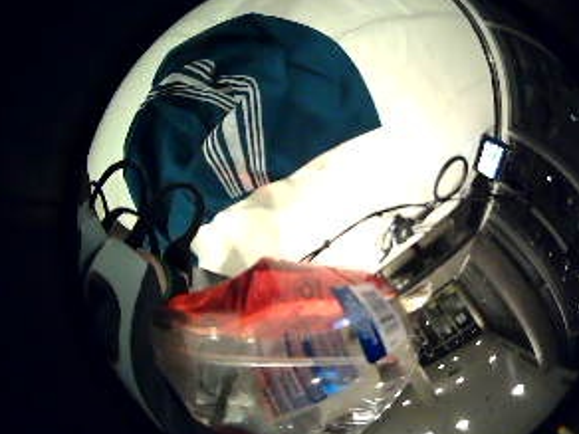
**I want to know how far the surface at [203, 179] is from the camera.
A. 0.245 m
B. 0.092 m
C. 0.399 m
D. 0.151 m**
A

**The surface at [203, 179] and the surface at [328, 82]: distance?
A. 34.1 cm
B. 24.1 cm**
B

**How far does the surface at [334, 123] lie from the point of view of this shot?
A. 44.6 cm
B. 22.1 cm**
B

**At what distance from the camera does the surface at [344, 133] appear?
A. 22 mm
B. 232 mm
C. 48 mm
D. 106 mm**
B

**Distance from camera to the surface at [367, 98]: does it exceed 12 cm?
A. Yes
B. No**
A

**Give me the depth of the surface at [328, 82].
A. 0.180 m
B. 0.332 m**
A

